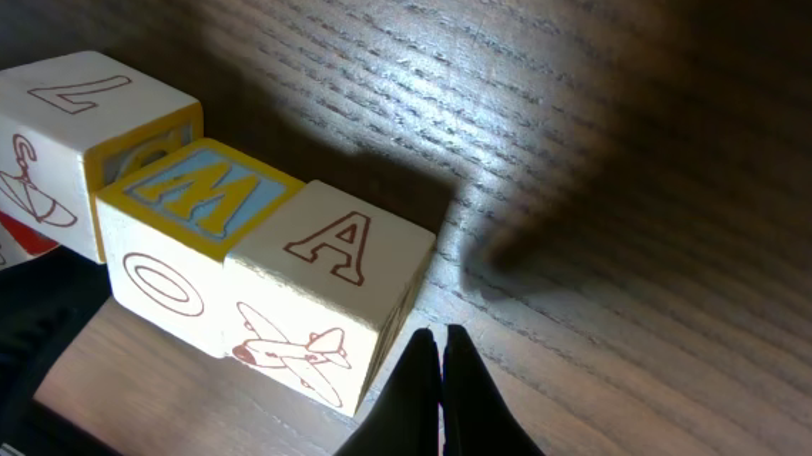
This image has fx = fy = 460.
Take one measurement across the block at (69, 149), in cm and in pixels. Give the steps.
Real size ≈ 3.9 cm
Opposite edges: (30, 225), (115, 61)
Size in the image = √((115 − 30)² + (225 − 61)²) = 185 px
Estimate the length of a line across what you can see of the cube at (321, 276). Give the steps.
Real size ≈ 3.9 cm
Opposite edges: (271, 377), (359, 200)
Size in the image = √((359 − 271)² + (377 − 200)²) = 198 px
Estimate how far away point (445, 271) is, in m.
0.103
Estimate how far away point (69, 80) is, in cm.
9.5
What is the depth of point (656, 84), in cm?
7.0
